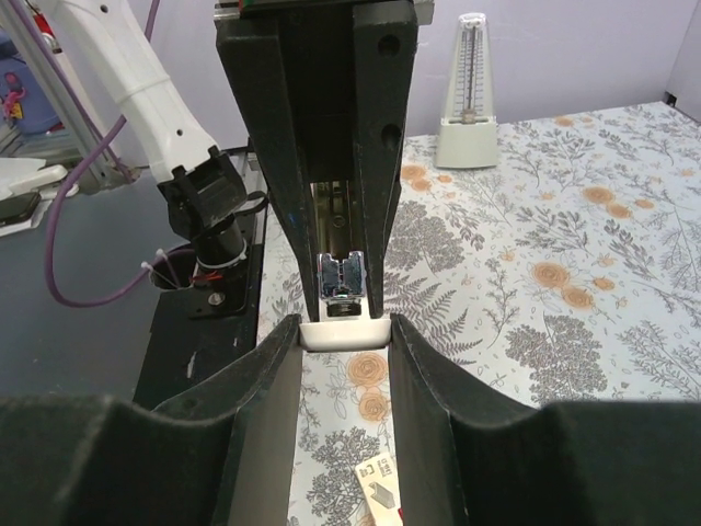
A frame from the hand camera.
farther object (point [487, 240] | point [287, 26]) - Point [487, 240]
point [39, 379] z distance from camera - 0.461 m
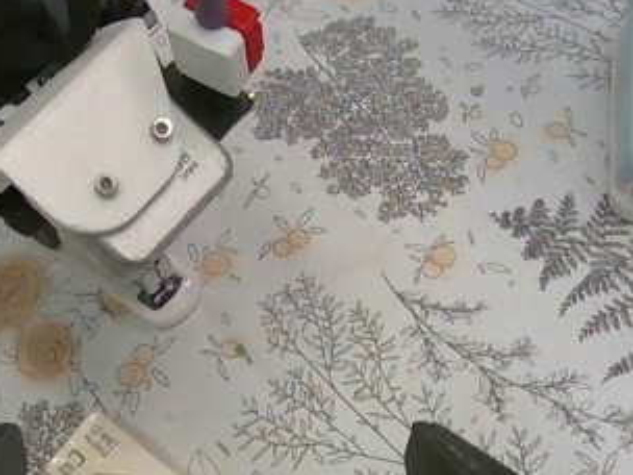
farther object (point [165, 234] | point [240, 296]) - Point [240, 296]
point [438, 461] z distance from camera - 0.128 m
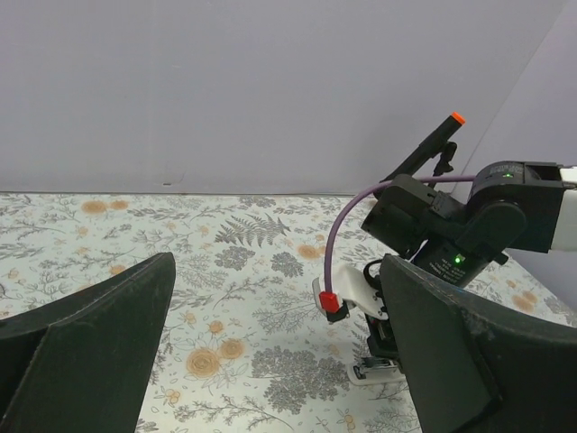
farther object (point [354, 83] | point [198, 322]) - Point [354, 83]
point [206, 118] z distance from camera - 0.666 m
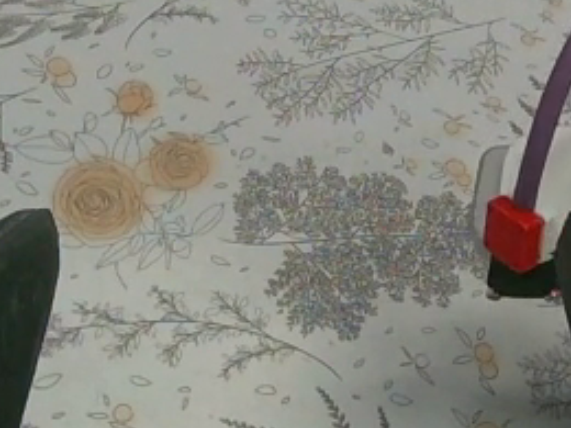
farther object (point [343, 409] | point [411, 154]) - Point [411, 154]
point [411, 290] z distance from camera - 0.403 m
